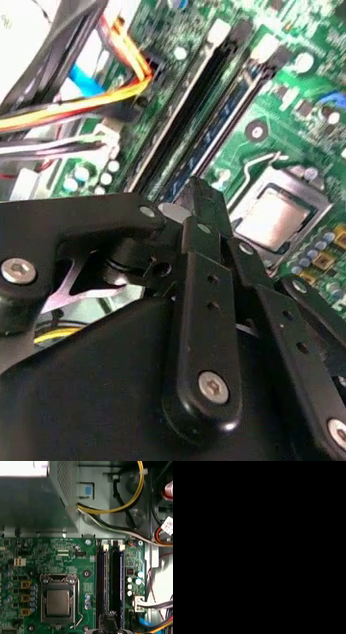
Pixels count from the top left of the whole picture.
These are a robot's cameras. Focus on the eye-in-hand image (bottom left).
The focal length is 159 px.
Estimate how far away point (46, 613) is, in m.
0.212
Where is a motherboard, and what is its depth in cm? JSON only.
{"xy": [10, 569], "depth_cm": 21.4}
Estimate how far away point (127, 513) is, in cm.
23.0
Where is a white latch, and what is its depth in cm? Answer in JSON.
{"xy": [121, 546], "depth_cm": 20.0}
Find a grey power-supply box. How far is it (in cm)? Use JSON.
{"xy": [18, 501], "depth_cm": 11.2}
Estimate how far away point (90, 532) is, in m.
0.231
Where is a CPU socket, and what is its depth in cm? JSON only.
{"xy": [58, 601], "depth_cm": 21.1}
